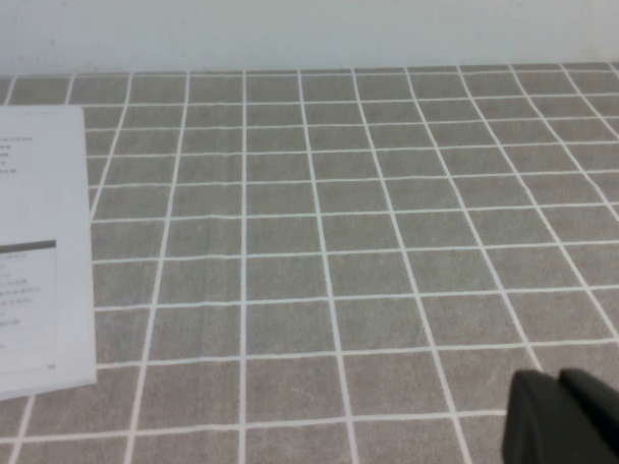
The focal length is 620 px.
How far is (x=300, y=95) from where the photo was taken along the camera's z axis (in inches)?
20.87

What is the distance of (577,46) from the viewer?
590 millimetres

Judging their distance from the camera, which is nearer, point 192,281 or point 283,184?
point 192,281

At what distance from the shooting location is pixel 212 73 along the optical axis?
555 millimetres

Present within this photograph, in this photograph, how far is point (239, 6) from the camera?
53.3 cm

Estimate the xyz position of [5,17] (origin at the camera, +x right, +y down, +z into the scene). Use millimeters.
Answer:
(-252, -178, 520)

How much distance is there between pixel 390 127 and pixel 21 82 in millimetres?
312

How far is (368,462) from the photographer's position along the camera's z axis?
265 millimetres

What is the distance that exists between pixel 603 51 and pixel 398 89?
212 mm

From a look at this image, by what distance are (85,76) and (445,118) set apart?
0.309m

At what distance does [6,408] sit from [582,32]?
0.560 meters

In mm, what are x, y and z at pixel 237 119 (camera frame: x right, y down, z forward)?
(-57, -90, 495)

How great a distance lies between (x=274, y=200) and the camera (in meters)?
0.411

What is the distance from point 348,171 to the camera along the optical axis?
441 millimetres

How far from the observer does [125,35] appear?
0.537 m

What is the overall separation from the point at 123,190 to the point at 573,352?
29.1 centimetres

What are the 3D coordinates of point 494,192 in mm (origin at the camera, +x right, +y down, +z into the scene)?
(126, -27, 425)

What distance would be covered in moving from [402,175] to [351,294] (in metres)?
0.128

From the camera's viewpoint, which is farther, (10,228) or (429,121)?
(429,121)

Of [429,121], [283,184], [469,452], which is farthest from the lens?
[429,121]

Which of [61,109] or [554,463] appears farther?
[61,109]

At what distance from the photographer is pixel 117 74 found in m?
0.548

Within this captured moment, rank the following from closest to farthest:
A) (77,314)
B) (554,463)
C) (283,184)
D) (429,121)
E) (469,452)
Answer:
(554,463) < (469,452) < (77,314) < (283,184) < (429,121)
